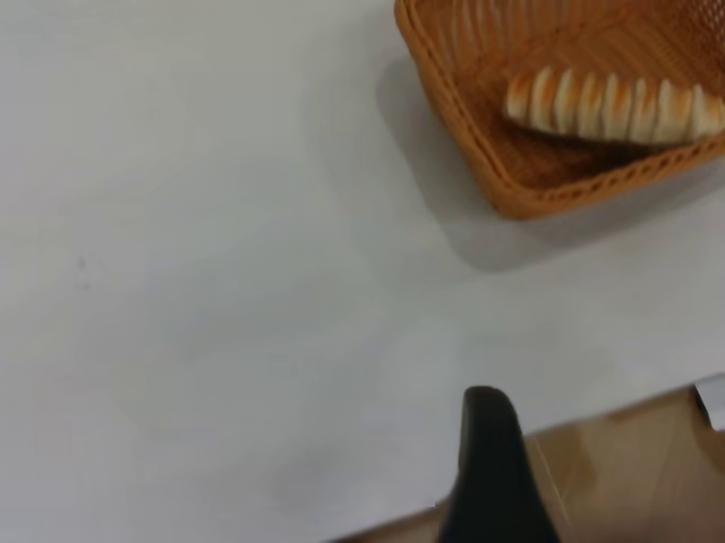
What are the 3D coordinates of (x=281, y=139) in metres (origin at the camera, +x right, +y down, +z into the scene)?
(-0.068, -0.108, 0.533)

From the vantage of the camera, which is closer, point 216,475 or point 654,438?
point 216,475

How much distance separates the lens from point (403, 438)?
0.450 meters

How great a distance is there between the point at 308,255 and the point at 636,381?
241mm

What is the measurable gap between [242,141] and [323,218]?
90 millimetres

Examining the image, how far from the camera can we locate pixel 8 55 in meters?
0.552

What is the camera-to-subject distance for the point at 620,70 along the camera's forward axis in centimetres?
55.5

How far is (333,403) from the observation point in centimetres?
45.6

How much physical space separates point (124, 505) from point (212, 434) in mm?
65

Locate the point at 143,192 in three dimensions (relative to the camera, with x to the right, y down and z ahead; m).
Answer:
(-0.166, -0.064, 0.510)

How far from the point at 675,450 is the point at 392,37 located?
3.933 feet

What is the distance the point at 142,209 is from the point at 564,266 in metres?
0.308

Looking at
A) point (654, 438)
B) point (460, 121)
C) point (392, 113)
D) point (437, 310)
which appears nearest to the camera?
point (460, 121)

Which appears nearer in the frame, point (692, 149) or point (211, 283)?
point (692, 149)

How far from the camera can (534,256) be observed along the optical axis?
0.504 metres

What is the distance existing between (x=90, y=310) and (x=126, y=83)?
0.621ft

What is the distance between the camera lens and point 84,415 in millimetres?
447

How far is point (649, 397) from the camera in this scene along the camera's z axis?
0.471m

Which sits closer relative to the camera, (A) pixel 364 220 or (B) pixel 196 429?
(B) pixel 196 429

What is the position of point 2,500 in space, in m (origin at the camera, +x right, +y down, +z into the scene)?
(-0.224, 0.135, 0.426)

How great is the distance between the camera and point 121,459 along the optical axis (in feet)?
1.437

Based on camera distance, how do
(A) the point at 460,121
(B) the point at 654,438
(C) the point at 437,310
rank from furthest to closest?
(B) the point at 654,438 → (C) the point at 437,310 → (A) the point at 460,121

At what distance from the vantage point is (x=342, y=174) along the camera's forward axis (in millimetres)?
523
